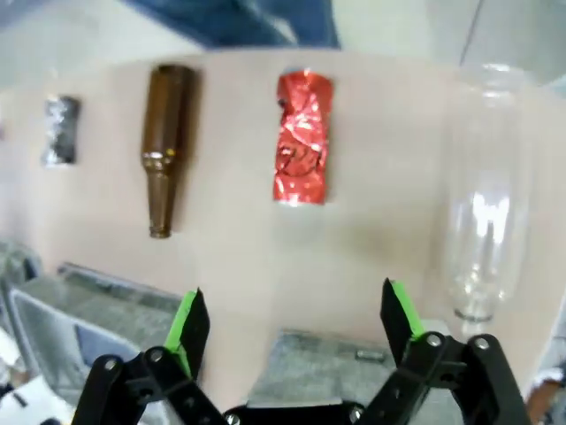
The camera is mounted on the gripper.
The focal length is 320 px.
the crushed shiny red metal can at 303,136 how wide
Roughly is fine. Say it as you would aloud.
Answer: Four centimetres
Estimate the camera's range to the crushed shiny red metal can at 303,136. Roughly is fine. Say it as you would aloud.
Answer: Twenty-eight centimetres
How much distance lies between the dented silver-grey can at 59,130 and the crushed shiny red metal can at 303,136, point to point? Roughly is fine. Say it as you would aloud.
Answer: Thirty-six centimetres
